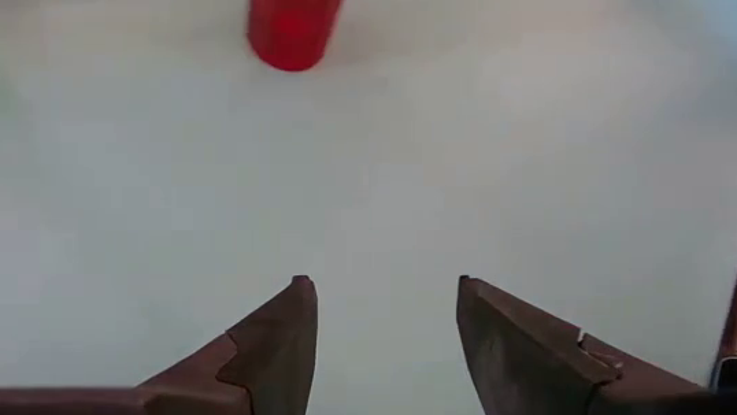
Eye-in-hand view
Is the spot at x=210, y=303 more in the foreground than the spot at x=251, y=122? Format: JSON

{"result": true}

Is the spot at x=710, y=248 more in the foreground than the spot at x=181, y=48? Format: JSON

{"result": false}

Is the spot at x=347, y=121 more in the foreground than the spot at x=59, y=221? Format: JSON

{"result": false}

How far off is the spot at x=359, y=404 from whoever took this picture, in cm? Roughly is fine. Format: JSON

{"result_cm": 25}

